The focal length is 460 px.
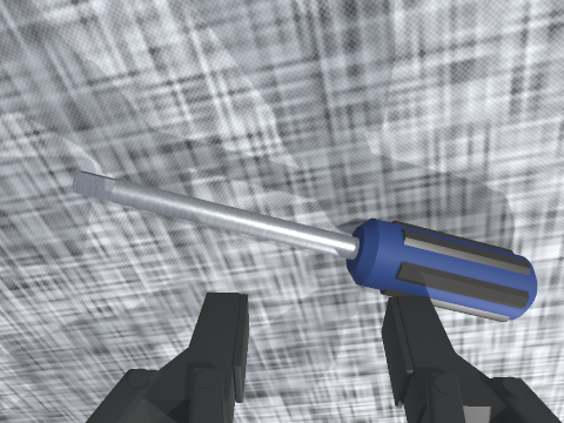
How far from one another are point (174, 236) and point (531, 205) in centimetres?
10.5

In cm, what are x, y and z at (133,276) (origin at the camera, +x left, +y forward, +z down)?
(5.0, 15.5, 2.2)

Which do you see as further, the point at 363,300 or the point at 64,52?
the point at 363,300

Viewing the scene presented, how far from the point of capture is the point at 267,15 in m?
0.101

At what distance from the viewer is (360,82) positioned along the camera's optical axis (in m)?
0.110

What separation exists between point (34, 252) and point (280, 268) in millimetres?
80

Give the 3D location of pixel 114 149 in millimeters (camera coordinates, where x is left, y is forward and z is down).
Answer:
(45, 124, -17)

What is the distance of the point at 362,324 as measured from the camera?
16.6 cm

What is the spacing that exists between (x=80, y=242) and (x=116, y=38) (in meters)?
0.069

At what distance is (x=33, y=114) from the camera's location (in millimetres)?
118

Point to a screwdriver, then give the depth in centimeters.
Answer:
(369, 250), 12.2 centimeters

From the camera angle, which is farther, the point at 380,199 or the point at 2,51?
the point at 380,199

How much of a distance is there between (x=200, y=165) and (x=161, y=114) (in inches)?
0.68

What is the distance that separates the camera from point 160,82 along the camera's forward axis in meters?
0.112

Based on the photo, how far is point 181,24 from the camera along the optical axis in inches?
4.06

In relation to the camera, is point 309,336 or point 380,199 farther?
point 309,336

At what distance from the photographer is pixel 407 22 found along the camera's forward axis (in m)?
0.101

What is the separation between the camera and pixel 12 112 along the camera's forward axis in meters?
0.118
